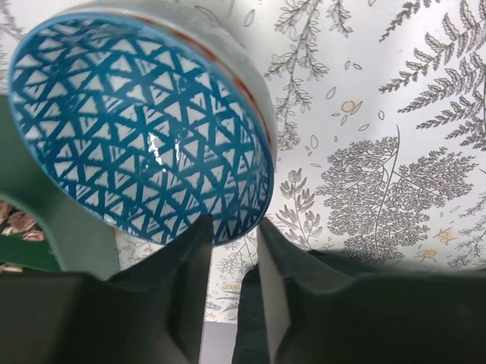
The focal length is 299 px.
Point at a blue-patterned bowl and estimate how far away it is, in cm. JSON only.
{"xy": [145, 122], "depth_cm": 17.1}
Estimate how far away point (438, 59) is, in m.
0.154
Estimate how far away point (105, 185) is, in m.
0.168
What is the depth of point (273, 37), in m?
0.156
